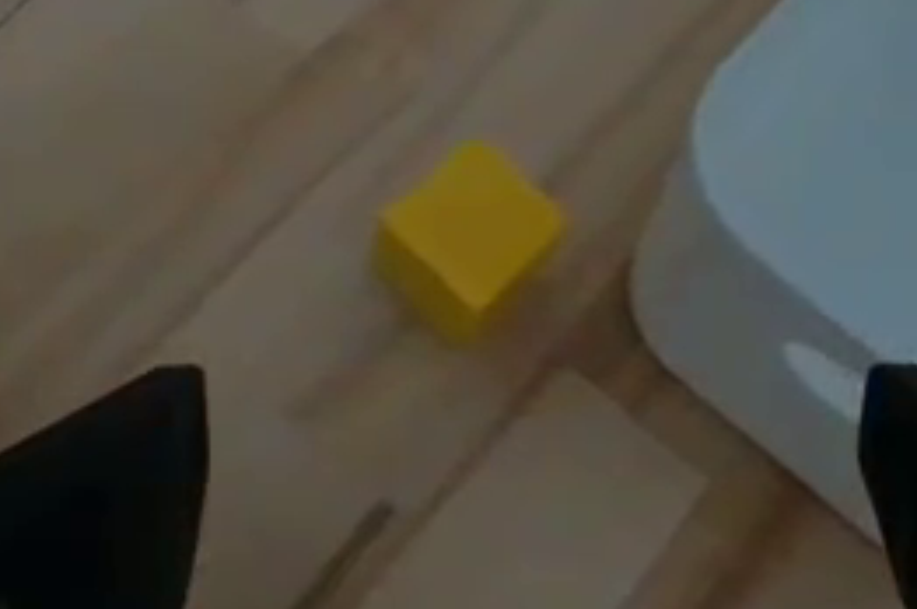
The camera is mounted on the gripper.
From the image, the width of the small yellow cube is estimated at 38 mm.
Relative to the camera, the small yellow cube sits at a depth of 239 mm.
